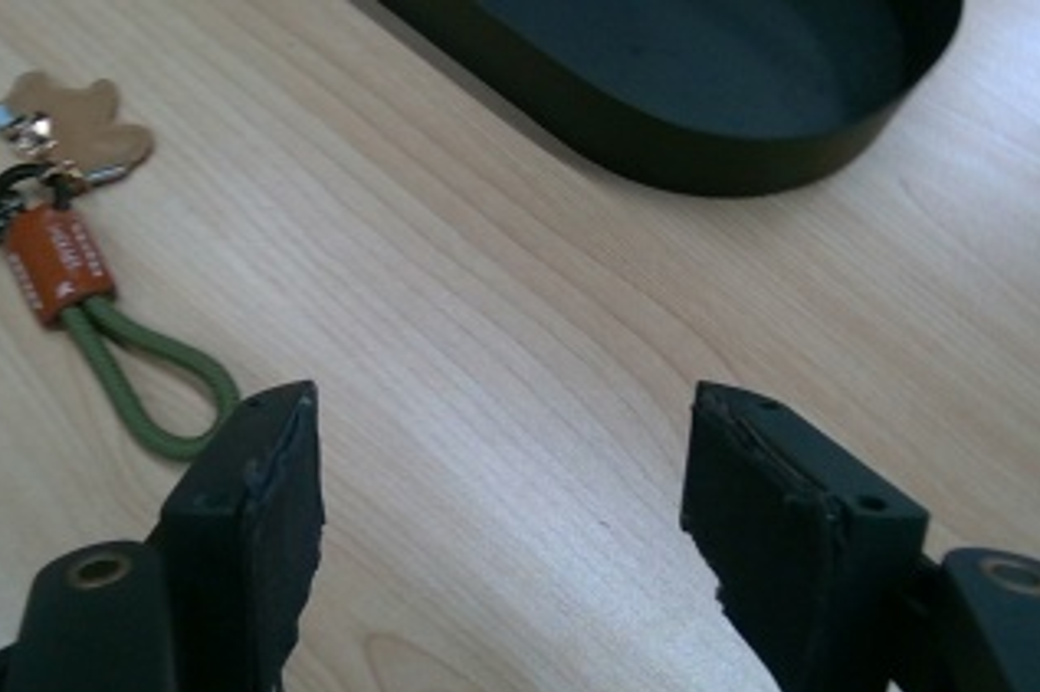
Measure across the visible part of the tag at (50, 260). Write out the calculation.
True span ≈ 2.5 cm
Edge pixels: (16, 277), (93, 239)
Span in the image = sqrt((93 - 16)^2 + (277 - 239)^2) = 86 px
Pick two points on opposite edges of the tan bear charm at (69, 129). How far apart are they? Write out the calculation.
True span ≈ 3.8 cm
Edge pixels: (39, 160), (114, 86)
Span in the image = sqrt((114 - 39)^2 + (160 - 86)^2) = 105 px
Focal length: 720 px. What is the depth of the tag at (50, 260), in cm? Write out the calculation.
Depth = focal length * true span / span in the image = 720 * 2.5 / 86 = 20.9 cm
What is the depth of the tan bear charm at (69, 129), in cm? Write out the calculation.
Depth = focal length * true span / span in the image = 720 * 3.8 / 105 = 26.1 cm
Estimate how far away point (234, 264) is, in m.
0.23
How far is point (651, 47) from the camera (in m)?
0.26
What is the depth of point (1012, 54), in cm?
26.3
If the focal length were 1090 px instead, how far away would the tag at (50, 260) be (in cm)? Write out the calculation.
Depth = focal length * true span / span in the image = 1090 * 2.5 / 86 = 31.7 cm
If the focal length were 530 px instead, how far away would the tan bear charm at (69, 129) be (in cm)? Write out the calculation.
Depth = focal length * true span / span in the image = 530 * 3.8 / 105 = 19.2 cm
